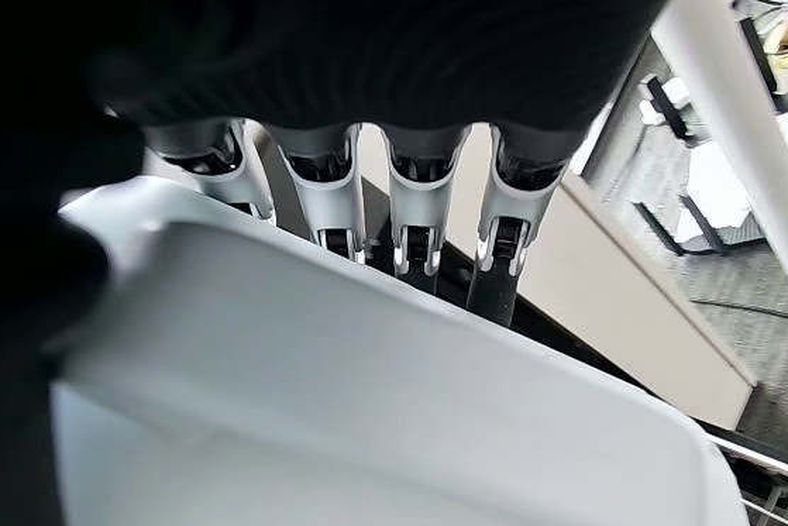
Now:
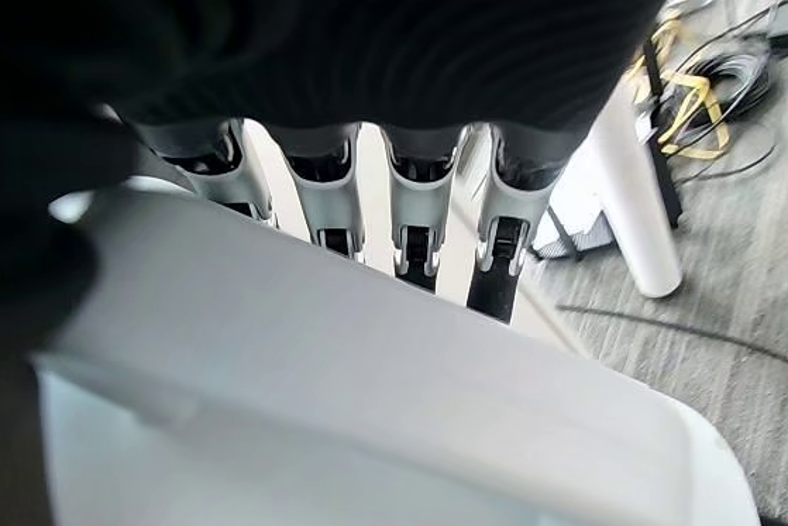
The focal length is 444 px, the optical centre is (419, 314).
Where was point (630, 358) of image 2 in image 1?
[781, 356]
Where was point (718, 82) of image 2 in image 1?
out of view
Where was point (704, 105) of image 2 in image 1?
out of view
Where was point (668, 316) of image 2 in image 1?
out of view
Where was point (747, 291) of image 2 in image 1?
out of view
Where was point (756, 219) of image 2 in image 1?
out of view
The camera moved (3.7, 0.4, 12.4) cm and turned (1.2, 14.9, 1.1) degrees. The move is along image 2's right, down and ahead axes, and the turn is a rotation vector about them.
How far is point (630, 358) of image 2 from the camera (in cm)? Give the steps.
Match in image 1: (781, 356)
Lens distortion: small
Corrected for the turn = (781, 356) rotated by (-1.2, -14.9, -1.1) degrees = (621, 354)
Shift in x = 621 − 630 = -9 px, too small to triangulate
Depth by eye ≈ 78.3 cm
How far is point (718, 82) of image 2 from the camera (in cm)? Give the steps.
Match in image 1: out of view, so can't triangulate
Depth by eye ≈ 95.6 cm
